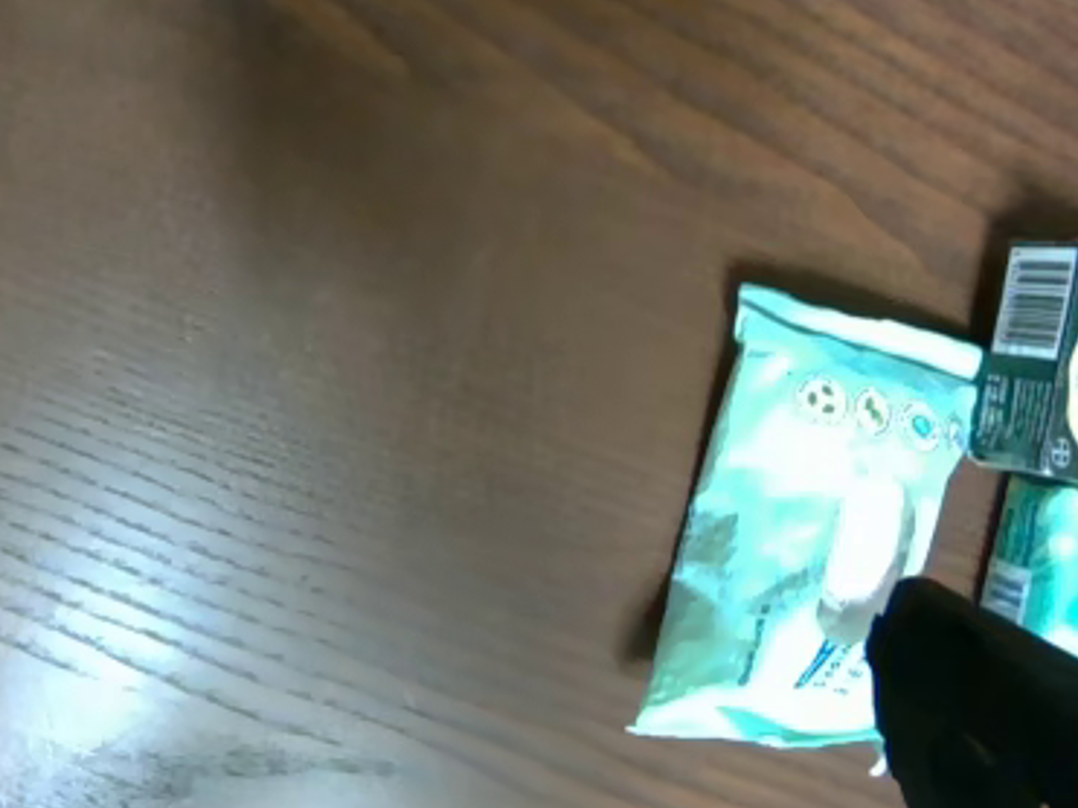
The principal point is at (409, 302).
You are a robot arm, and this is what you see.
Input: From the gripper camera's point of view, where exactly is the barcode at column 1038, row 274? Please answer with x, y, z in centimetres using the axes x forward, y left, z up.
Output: (26.0, -17.4, 0.7)
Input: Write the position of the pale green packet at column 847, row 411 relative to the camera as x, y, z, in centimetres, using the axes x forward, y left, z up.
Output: (24.5, -11.3, -2.9)
